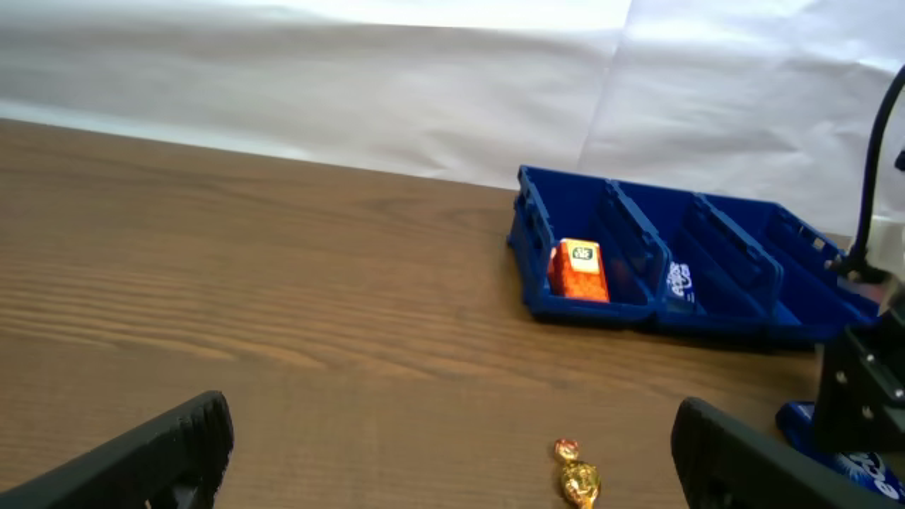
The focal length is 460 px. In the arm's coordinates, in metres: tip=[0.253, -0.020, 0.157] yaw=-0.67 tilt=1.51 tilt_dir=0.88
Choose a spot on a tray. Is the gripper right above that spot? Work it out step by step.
Tray: pixel (622, 318)
Where the gripper would land: below the picture
Offset right in the picture ≈ 0.160 m
Offset up in the picture ≈ 0.246 m
Picture right, in the arm's axes = (cos(yaw), sin(yaw)) = (cos(-0.67), sin(-0.67)) = (0.784, -0.621)
Picture up, in the arm's axes = (-sin(yaw), cos(yaw)) = (0.621, 0.784)
Move = offset right · picture right + offset up · picture up = 0.160 · (0.784, -0.621) + 0.246 · (0.621, 0.784) = (0.278, 0.094) m
New position = tip + move = (0.253, -0.020) + (0.278, 0.094) = (0.531, 0.074) m
Length of the move = √(0.278² + 0.094²) = 0.293 m
Lined up (within 0.02 m)? 0.293 ≥ 0.02, so no
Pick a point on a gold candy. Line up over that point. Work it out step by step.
Gold candy: pixel (577, 478)
Where the gripper would land: below the picture
Offset right in the picture ≈ 0.098 m
Offset up in the picture ≈ 0.099 m
Picture right, in the arm's axes = (cos(yaw), sin(yaw)) = (cos(-0.67), sin(-0.67)) = (0.784, -0.621)
Picture up, in the arm's axes = (-sin(yaw), cos(yaw)) = (0.621, 0.784)
Move = offset right · picture right + offset up · picture up = 0.098 · (0.784, -0.621) + 0.099 · (0.621, 0.784) = (0.138, 0.017) m
New position = tip + move = (0.253, -0.020) + (0.138, 0.017) = (0.391, -0.003) m
Length of the move = √(0.138² + 0.017²) = 0.139 m
Lined up already (within 0.02 m)? 0.139 ≥ 0.02, so no
